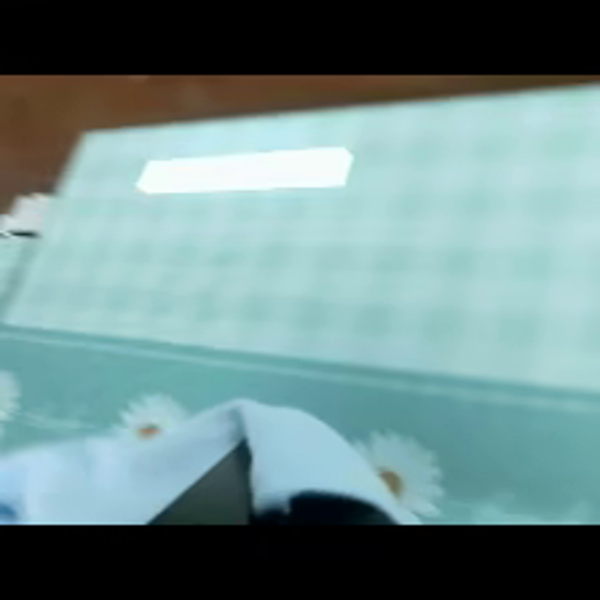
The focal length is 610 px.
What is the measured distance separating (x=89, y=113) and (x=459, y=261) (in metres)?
0.678

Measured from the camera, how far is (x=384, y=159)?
0.745 metres

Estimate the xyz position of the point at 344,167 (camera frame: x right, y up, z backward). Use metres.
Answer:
(0.104, 0.207, -0.765)

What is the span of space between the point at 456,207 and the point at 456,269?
0.077 meters

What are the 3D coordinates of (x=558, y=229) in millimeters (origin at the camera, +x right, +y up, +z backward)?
(304, 106, -627)

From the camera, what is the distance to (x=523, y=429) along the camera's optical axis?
1.876 ft

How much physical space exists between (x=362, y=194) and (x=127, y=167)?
1.284 ft

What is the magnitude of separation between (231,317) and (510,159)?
36.5 cm

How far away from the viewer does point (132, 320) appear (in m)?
0.833

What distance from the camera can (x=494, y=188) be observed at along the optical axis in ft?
2.214

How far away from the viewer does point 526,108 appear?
691 mm

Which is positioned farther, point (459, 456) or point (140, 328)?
point (140, 328)

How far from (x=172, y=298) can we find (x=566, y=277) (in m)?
0.466

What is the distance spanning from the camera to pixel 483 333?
62.1cm

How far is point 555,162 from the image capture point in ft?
2.150

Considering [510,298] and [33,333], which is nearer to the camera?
[510,298]

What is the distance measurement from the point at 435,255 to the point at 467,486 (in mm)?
247

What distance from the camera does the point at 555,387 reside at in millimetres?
574

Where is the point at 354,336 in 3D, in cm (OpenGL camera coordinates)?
(10.5, -0.3, -68.1)

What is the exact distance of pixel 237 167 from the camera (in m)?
0.842

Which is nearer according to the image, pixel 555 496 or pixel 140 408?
pixel 555 496
